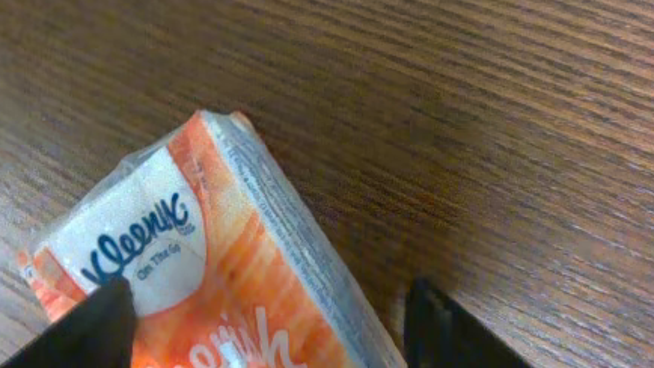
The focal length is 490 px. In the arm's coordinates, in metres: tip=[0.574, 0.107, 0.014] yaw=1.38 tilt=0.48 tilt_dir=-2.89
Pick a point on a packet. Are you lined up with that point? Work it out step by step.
Packet: at (259, 328)
Where the gripper would land: (259, 304)
Offset right in the picture ≈ 0.002 m
Offset up in the picture ≈ -0.003 m
Picture right, in the arm's axes = (cos(yaw), sin(yaw)) = (cos(1.38), sin(1.38)) = (0.190, 0.982)
Picture up, in the arm's axes = (-sin(yaw), cos(yaw)) = (-0.982, 0.190)
Move = offset right · picture right + offset up · picture up = 0.002 · (0.190, 0.982) + (-0.003) · (-0.982, 0.190) = (0.003, 0.001) m
Target = tip + move = (0.574, 0.107) + (0.003, 0.001) = (0.577, 0.108) m
Distance to move = √(0.003² + 0.001²) = 0.003 m
Lined up (within 0.02 m)? 0.003 < 0.02, so yes
